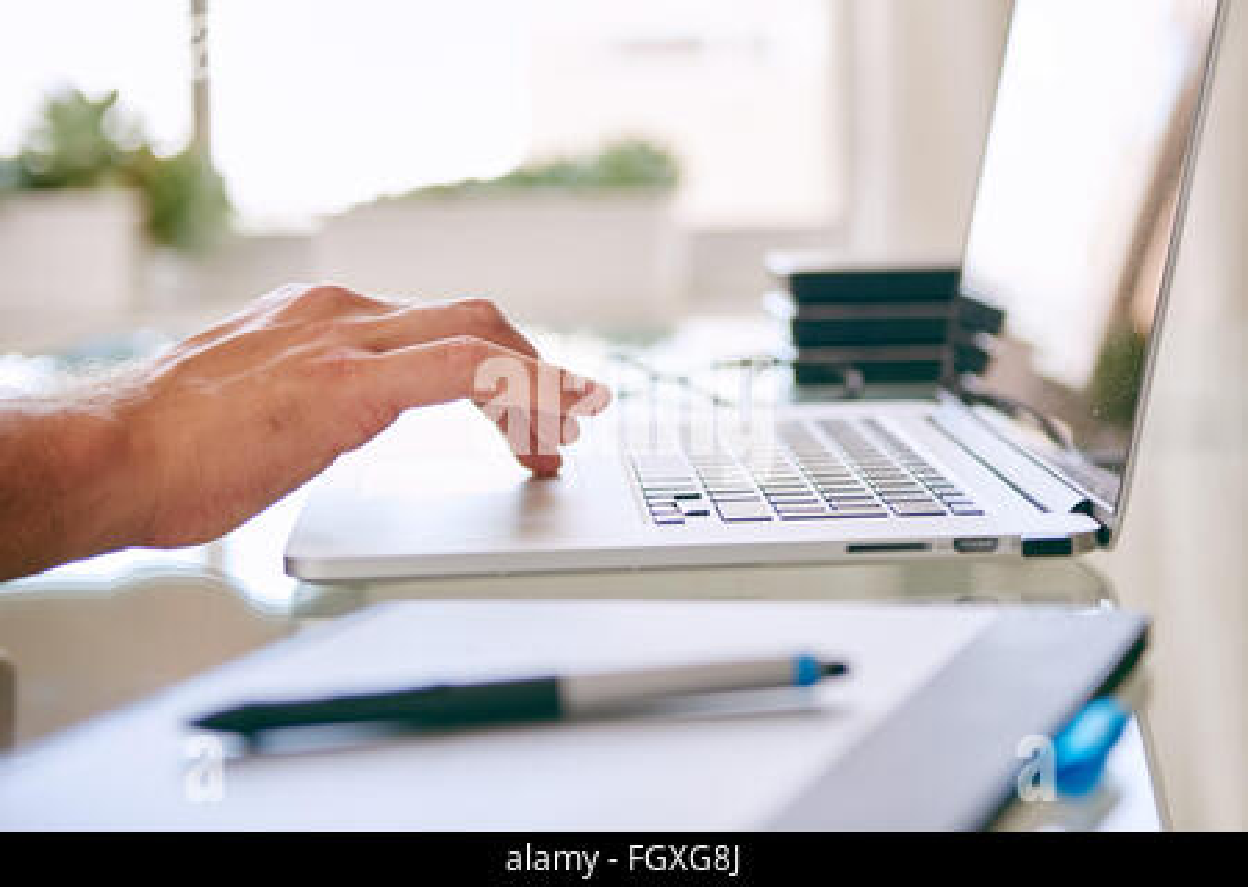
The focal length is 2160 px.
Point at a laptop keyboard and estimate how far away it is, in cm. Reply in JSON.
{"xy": [800, 480], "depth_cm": 67.2}
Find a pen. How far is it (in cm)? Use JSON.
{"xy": [525, 694], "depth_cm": 50.9}
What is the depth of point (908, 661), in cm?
53.1
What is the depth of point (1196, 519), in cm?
69.2
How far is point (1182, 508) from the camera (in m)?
0.704
